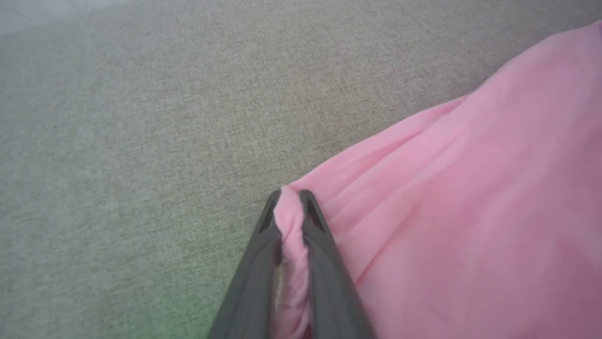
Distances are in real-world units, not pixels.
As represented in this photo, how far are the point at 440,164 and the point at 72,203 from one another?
0.551 ft

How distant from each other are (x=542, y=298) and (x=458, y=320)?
3.4 centimetres

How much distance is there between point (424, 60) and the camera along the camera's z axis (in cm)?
14.3

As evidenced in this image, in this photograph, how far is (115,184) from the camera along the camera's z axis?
107mm

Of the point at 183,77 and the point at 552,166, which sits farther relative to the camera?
the point at 183,77

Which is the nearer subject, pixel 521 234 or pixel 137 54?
pixel 521 234

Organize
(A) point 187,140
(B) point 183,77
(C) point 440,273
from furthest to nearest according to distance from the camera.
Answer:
1. (B) point 183,77
2. (A) point 187,140
3. (C) point 440,273

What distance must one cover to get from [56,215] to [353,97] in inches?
6.14

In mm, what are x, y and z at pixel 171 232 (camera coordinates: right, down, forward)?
(-53, 29, 97)

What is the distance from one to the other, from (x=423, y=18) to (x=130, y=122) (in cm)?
20.6

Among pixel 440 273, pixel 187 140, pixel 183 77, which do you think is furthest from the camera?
pixel 183 77

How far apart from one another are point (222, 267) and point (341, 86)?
0.109 m

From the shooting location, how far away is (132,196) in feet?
0.342

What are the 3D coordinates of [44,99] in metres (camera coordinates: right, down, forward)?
(-0.154, -0.040, 0.134)

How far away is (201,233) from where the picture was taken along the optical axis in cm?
9.7

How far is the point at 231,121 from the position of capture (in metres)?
0.121

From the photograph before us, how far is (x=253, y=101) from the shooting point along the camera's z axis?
0.417 feet

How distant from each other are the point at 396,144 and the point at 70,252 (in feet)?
0.495

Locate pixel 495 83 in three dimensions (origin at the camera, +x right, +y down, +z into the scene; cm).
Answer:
(10.6, -4.3, 11.8)

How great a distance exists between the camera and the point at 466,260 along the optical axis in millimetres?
86

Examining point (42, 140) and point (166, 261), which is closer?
point (166, 261)

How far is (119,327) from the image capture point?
83mm

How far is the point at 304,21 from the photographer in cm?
16.2
